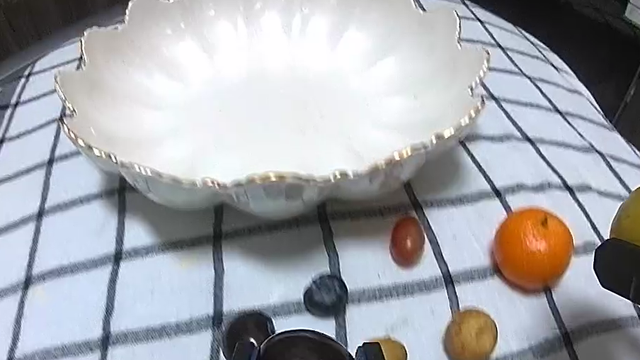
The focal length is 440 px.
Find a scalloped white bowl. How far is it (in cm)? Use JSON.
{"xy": [269, 95], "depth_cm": 31.5}
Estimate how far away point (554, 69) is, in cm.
35.8
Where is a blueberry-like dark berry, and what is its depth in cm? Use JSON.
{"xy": [325, 293], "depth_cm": 21.0}
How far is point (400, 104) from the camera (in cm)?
30.2
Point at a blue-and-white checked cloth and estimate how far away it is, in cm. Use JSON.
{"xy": [43, 259], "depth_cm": 23.2}
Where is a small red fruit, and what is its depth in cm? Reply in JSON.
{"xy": [406, 241], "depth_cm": 22.6}
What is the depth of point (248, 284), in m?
0.227
